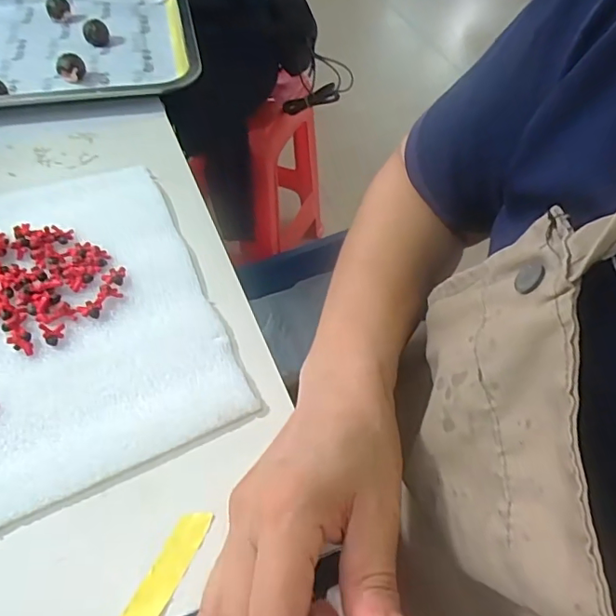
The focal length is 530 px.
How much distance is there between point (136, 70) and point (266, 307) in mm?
658

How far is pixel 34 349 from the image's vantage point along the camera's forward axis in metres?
0.315

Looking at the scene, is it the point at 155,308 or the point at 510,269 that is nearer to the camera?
the point at 510,269

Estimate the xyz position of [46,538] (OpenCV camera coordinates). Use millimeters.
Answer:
(-127, 111, 255)

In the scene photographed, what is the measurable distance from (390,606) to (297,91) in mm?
1095

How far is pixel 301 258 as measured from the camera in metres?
1.116

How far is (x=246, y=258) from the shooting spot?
1.149 m

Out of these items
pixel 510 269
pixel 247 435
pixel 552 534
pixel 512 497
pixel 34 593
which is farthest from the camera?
pixel 247 435

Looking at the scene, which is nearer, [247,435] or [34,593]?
[34,593]

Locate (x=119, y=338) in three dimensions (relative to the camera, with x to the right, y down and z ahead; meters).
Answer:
(-0.116, 0.019, 0.323)

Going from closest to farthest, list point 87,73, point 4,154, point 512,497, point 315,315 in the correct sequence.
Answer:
1. point 512,497
2. point 4,154
3. point 87,73
4. point 315,315

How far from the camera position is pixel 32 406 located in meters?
0.292

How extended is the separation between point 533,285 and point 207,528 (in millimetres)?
188

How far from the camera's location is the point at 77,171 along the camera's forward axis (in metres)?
0.429

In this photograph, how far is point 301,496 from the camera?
0.188 metres

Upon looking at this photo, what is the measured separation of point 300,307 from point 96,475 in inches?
35.52

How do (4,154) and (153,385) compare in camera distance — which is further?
(4,154)

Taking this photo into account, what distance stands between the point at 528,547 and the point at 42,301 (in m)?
0.295

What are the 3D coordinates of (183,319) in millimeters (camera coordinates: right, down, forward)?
(-79, 7, 335)

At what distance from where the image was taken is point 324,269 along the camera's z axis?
45.96 inches

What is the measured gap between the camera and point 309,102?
1037 millimetres

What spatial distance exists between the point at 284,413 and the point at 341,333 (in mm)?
67

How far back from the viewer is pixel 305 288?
117.5cm
